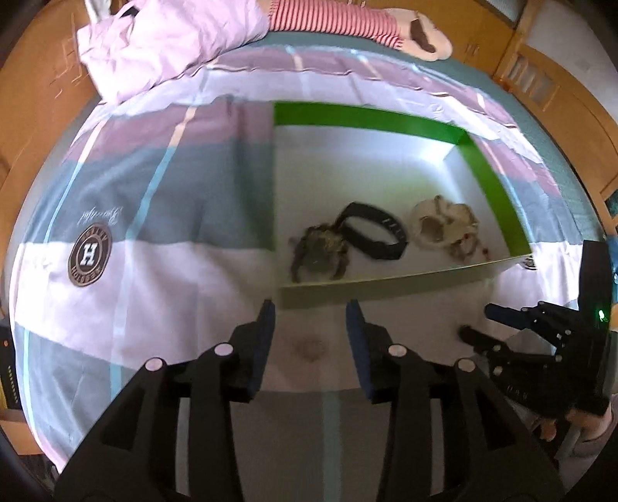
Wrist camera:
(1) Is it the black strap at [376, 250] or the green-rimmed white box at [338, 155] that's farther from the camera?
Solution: the green-rimmed white box
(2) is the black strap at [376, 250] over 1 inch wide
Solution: yes
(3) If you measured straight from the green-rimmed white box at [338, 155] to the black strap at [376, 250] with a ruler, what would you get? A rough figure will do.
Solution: 6 inches
